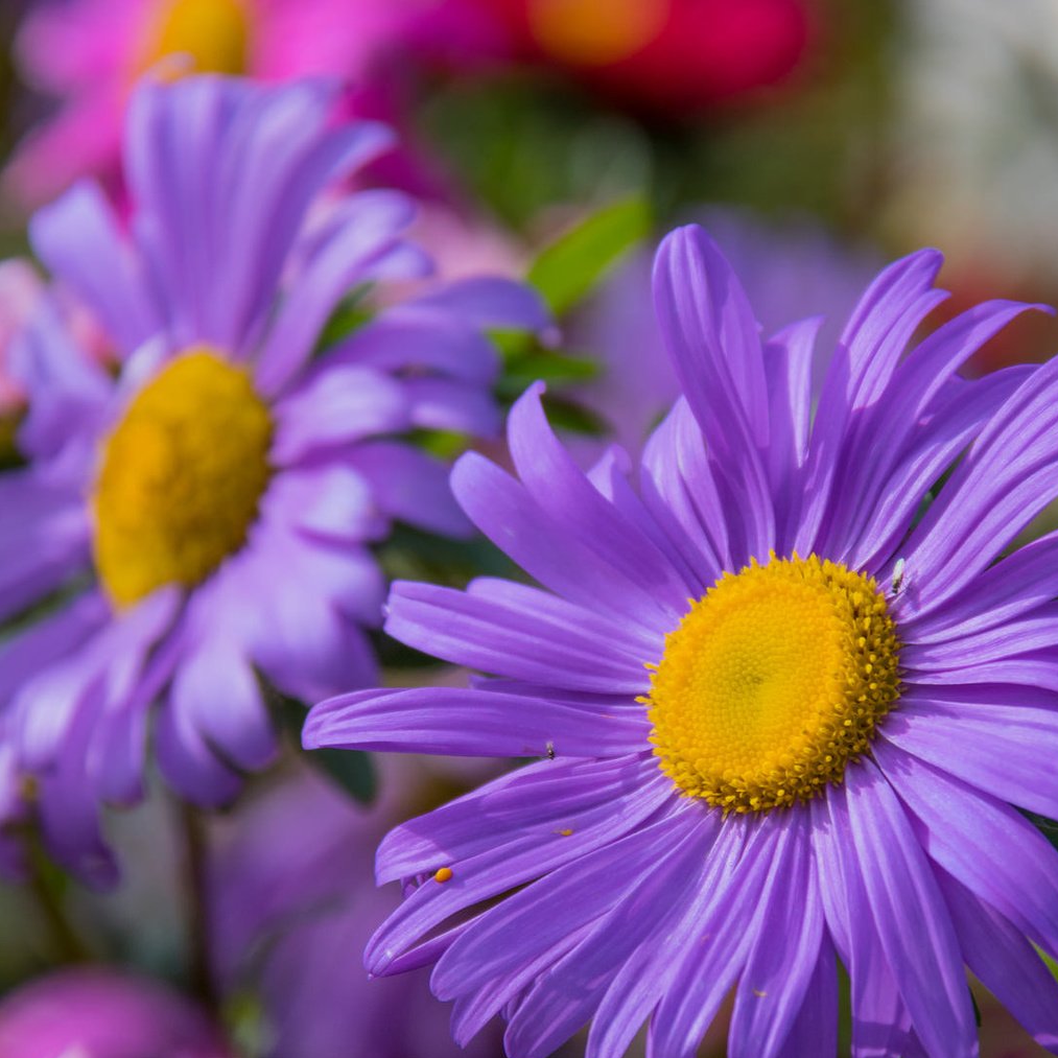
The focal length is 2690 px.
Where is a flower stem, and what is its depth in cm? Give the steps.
Location: (198, 908)
Endpoints: (189, 803), (211, 1012)
Apparent size = √((211 - 189)² + (1012 - 803)²) = 210 px
Real size ≈ 2.1 cm
Distance = focal length · real size / apparent size = 2690 · 2.1 / 210 = 26.9 cm
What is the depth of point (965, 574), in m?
0.192
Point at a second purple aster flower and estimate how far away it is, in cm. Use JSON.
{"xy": [794, 701], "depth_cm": 19.7}
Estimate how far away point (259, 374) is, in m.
0.230
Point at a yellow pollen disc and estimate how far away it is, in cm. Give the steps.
Location: (774, 683)
Endpoints: (680, 788), (868, 579)
Apparent size = √((868 - 680)² + (788 - 579)²) = 281 px
Real size ≈ 2.1 cm
Distance = focal length · real size / apparent size = 2690 · 2.1 / 281 = 20.1 cm
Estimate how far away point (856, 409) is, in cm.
19.7
